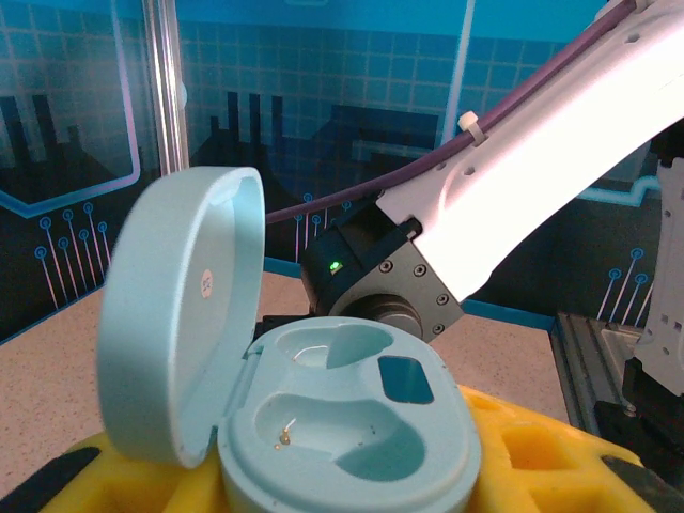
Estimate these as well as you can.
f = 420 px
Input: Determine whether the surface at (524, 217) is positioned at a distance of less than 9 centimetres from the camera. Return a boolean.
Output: False
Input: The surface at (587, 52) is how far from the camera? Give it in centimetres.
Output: The depth is 19.9 centimetres.
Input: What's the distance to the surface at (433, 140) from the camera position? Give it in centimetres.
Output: Maybe 64.8 centimetres.
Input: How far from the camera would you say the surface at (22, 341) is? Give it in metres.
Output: About 0.543 metres from the camera.
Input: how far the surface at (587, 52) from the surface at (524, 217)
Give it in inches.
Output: Approximately 3.4 inches.
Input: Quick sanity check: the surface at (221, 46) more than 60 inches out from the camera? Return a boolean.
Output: False
